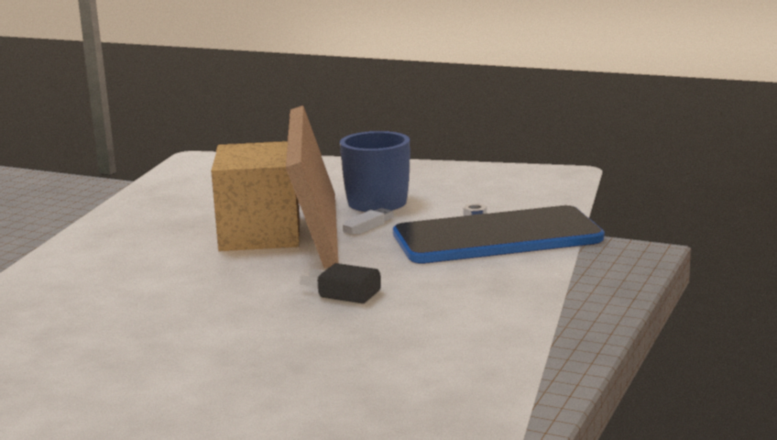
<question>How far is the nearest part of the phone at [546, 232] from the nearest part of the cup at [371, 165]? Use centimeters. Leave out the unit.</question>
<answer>5</answer>
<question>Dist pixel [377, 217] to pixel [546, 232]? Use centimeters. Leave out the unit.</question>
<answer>13</answer>
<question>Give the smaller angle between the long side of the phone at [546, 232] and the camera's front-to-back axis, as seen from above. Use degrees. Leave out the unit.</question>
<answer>79</answer>
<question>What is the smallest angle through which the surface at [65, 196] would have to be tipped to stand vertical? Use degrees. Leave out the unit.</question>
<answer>90</answer>
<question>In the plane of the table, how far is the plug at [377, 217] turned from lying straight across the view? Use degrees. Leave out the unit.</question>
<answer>50</answer>
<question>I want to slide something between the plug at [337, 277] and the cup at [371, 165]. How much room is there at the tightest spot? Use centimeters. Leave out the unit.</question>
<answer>14</answer>
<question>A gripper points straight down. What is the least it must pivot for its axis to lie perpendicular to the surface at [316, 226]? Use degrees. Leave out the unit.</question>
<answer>90</answer>
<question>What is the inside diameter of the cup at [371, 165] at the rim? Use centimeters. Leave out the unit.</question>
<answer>5</answer>
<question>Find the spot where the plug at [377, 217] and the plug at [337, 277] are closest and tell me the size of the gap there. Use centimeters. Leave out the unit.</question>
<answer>9</answer>
